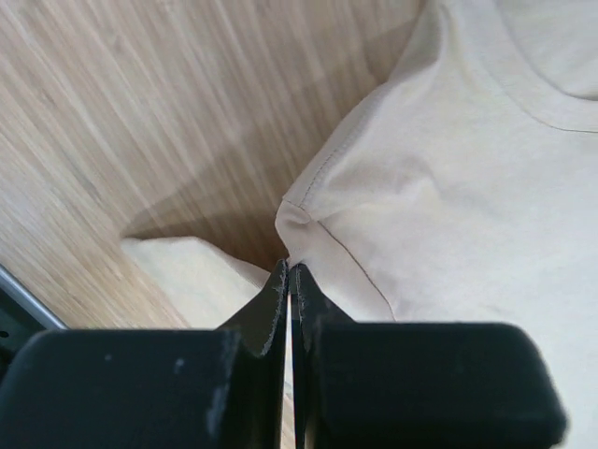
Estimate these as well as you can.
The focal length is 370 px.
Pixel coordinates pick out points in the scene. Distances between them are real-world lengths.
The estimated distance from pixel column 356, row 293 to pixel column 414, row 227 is 0.060 meters.
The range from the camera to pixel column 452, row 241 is 0.244 meters.
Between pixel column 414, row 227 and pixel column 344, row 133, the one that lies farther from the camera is pixel column 414, row 227.
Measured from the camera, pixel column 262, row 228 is 0.224 meters away.
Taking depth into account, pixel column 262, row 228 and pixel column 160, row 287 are 0.080 meters apart.
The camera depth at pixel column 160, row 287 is 0.240 meters.
